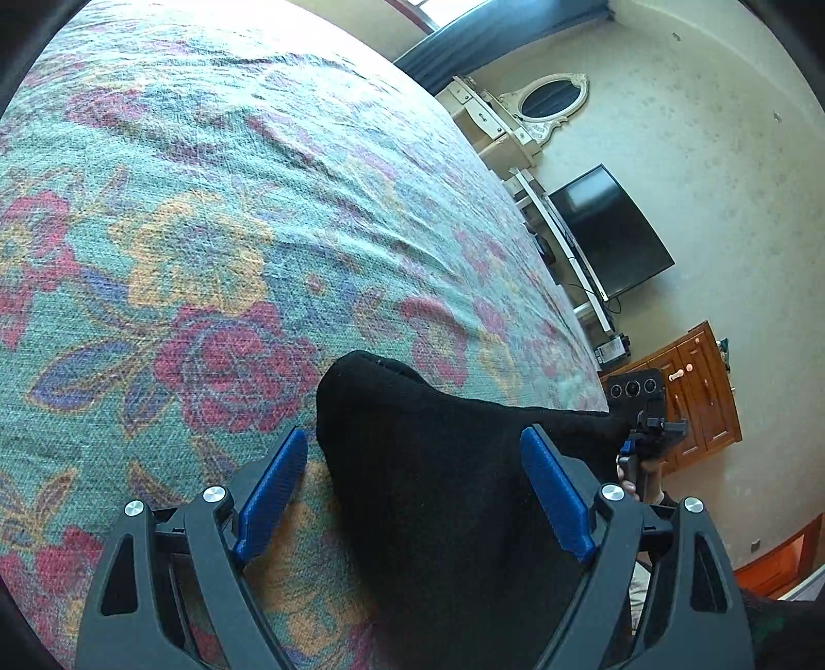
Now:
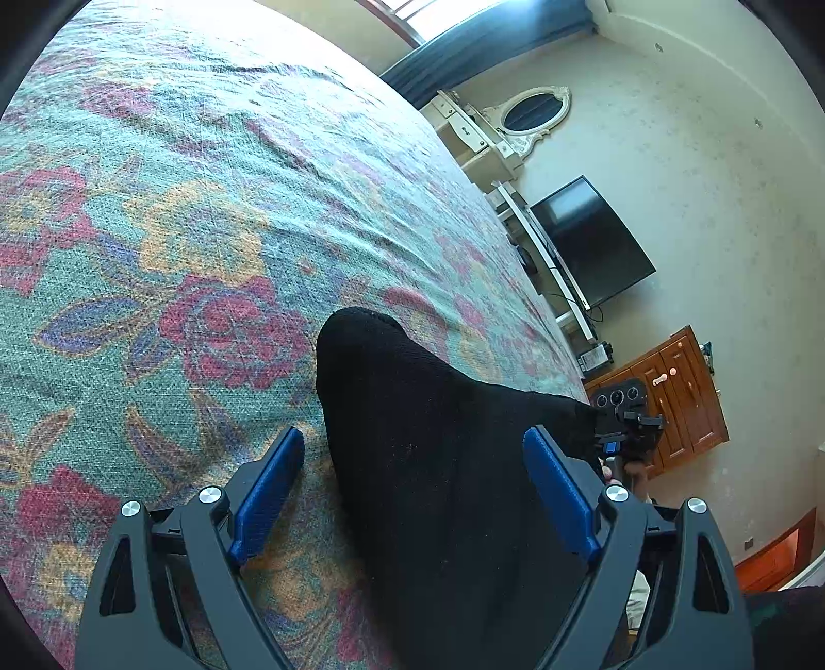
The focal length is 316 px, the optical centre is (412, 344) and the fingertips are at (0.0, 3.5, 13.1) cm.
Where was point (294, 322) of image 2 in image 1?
[302, 351]
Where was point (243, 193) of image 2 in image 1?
[243, 202]
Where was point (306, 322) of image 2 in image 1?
[315, 349]
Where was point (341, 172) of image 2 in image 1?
[353, 168]
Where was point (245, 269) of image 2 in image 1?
[246, 294]
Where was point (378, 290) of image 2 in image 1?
[393, 303]
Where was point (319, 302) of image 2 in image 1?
[329, 324]
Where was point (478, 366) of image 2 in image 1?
[497, 375]
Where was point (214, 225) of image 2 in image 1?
[211, 244]
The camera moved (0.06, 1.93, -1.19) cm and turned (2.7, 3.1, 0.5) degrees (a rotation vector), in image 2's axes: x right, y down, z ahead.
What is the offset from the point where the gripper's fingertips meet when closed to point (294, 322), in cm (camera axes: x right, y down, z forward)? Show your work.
Match in image 1: (302, 351)
Lens distortion: small
Without the rotation = (302, 351) rotated by (-2.7, -3.1, -0.5) degrees = (282, 367)
Parallax in y = 367 − 322 = 45 px
Pixels from centre = 367 − 344 = 23 px
Depth = (focal length × move down − pixels from centre × move ahead) / parallax = (316 × 1.93 − 23 × (-1.19)) / 45 = (609.88 − (-27.37)) / 45 = 637.25 / 45 = 14.2 cm
Right of the camera ≈ -5.6 cm
Down from the camera ≈ -1.0 cm
Offset = (right, down, depth) − fingertips = (-5.6, -1.0, 14.2) − (0.0, 3.5, 13.1) = (-5.6, -4.5, 1.1) cm
Is that point where the fingertips would close? no
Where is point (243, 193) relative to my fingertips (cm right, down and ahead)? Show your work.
Match in image 1: (243, 202)
Lens distortion: too large to triangulate
Estimated depth ≈ 14.6 cm
Right of the camera ≈ -9.7 cm
Down from the camera ≈ -8.6 cm
Offset = (right, down, depth) − fingertips = (-9.7, -8.6, 14.6) − (0.0, 3.5, 13.1) = (-9.7, -12.1, 1.5) cm
Is that point where the fingertips would close? no
